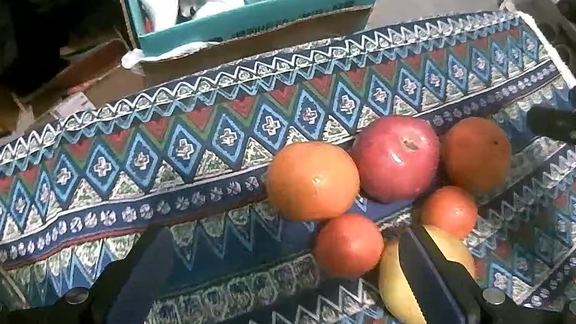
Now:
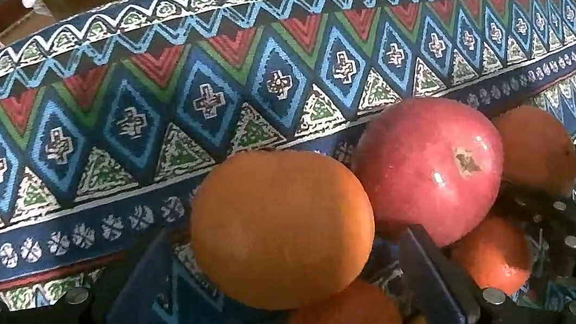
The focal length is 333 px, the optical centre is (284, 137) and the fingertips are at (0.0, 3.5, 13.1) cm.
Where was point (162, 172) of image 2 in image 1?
[246, 164]
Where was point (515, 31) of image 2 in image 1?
[474, 68]
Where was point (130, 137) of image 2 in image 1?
[227, 144]
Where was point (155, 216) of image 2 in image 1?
[242, 188]
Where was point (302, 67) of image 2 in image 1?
[322, 106]
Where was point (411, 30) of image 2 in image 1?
[390, 78]
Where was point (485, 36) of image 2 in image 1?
[448, 75]
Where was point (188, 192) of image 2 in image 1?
[260, 174]
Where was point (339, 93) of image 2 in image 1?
[345, 119]
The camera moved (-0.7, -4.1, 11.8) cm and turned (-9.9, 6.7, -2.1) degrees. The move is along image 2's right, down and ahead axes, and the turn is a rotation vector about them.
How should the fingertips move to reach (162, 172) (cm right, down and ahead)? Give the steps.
In image 1: (246, 164)
Lens distortion: small
Without the rotation = (246, 164) rotated by (9.9, -6.7, 2.1) degrees = (206, 104)
Parallax in y = 104 - 172 = -68 px
Pixels from centre = 104 - 137 = -33 px
Depth = (focal length * move down - pixels from centre * move ahead) / parallax = (333 * (-4.1) - (-33) * 11.8) / (-68) = (-1365.3 - (-389.4)) / (-68) = -975.9 / (-68) = 14.4 cm
Right of the camera ~ -5.5 cm
Down from the camera ~ 1.6 cm
Offset = (right, down, depth) - fingertips = (-5.5, 1.6, 14.4) - (0.0, 3.5, 13.1) = (-5.5, -1.9, 1.3) cm
Between the fingers? no
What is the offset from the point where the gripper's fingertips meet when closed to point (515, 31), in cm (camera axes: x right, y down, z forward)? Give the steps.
In image 1: (474, 68)
Lens distortion: too large to triangulate
Depth by eye ~ 21.0 cm
Right of the camera ~ 18.6 cm
Down from the camera ~ -8.5 cm
Offset = (right, down, depth) - fingertips = (18.6, -8.5, 21.0) - (0.0, 3.5, 13.1) = (18.6, -12.0, 7.9) cm
Between the fingers? no
